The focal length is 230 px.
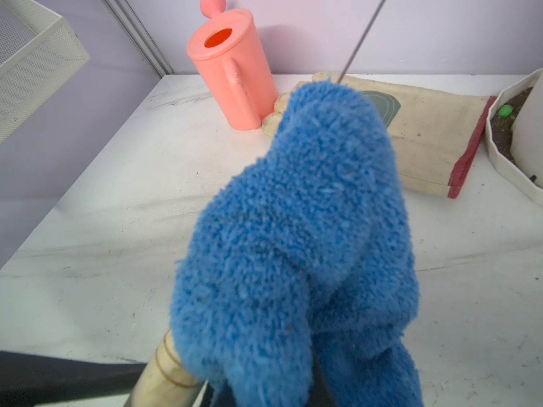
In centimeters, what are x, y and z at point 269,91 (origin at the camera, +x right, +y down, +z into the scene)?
(-0.3, -15.4, 33.1)

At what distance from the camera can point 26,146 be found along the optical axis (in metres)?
0.43

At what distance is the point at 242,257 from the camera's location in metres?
0.06

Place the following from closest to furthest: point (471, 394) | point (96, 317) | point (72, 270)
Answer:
1. point (471, 394)
2. point (96, 317)
3. point (72, 270)

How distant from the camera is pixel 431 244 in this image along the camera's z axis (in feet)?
0.67

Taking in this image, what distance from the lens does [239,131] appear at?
367mm

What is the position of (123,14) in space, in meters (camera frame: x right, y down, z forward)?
(-0.321, -0.382, 0.484)

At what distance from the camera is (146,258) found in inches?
12.09

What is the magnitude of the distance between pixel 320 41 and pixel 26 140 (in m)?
0.56

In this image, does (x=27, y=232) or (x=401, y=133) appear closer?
(x=401, y=133)

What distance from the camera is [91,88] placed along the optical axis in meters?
0.49

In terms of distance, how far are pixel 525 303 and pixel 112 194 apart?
20.80 inches

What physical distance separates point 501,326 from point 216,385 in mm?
215

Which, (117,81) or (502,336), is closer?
(502,336)

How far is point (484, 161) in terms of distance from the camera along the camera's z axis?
0.732 ft

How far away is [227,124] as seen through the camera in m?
0.39

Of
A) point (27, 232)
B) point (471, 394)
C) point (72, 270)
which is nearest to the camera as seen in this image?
point (471, 394)

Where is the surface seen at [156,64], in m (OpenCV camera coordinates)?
(-0.290, -0.329, 0.569)

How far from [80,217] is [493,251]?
56.4 centimetres

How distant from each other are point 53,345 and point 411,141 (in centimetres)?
48.7

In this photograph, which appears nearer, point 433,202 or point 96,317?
point 433,202

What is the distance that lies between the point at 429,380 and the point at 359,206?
0.598 feet

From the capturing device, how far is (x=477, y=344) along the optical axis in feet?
0.55
